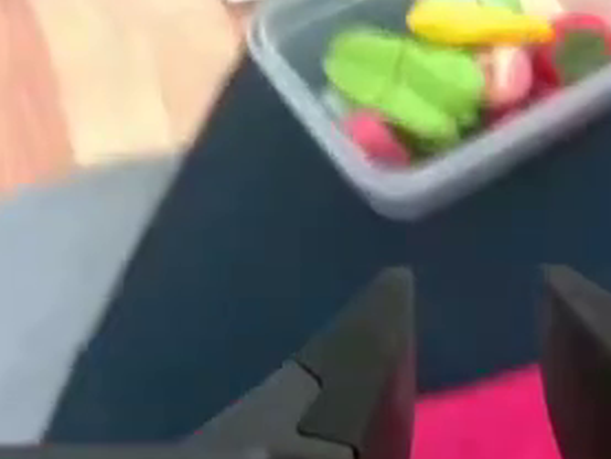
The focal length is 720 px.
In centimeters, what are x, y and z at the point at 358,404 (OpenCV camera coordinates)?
(0.5, 1.6, 6.6)

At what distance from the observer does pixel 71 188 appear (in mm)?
330

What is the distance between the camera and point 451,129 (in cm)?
29.0

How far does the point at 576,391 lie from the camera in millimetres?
85

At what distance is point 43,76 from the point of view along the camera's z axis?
1.221 ft

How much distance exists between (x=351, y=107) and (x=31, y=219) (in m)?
0.143

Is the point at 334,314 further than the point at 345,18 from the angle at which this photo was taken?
No

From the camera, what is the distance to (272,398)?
0.069 metres

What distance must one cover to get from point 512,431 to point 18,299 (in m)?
0.196

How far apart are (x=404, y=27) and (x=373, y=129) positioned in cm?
6.3

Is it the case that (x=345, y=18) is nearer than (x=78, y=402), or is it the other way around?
(x=78, y=402)

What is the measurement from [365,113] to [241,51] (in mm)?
103

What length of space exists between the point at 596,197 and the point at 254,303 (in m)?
0.151

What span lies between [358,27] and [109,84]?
0.129 m

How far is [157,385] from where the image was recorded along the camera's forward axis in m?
0.273

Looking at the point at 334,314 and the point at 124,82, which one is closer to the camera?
the point at 334,314

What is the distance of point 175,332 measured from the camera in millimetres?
284

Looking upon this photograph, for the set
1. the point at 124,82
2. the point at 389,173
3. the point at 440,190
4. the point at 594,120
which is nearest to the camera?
the point at 389,173

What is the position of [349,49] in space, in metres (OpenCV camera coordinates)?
(0.020, -0.079, 0.312)

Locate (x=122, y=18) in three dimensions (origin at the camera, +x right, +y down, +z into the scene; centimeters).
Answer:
(-9.6, -11.3, 39.2)

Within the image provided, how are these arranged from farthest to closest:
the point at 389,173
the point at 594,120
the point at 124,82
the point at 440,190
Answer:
the point at 124,82 → the point at 594,120 → the point at 440,190 → the point at 389,173

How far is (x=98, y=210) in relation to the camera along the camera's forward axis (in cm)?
32.1

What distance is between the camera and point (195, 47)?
374mm
